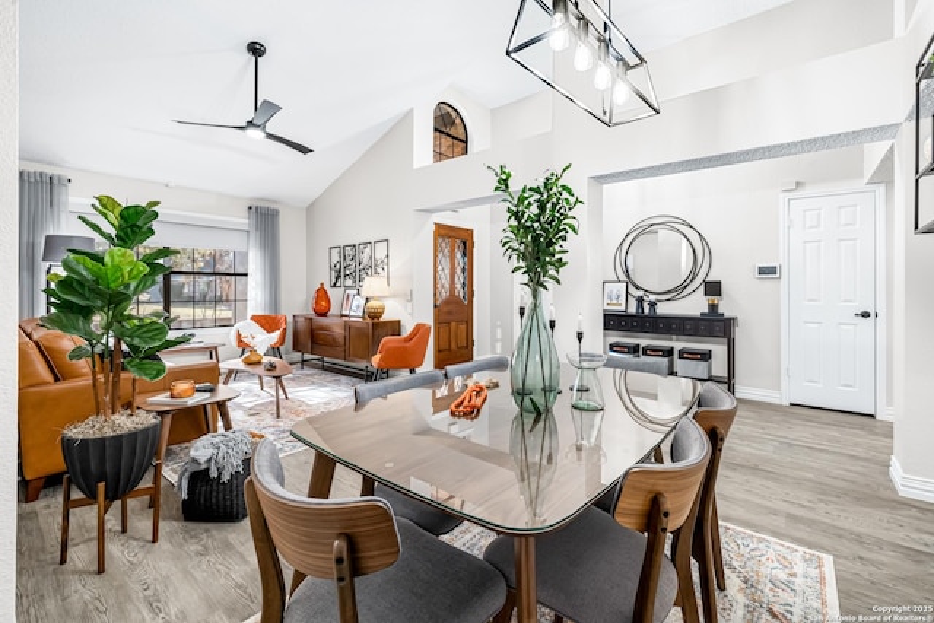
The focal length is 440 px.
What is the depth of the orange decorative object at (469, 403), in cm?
158.3
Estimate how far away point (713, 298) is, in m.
4.535
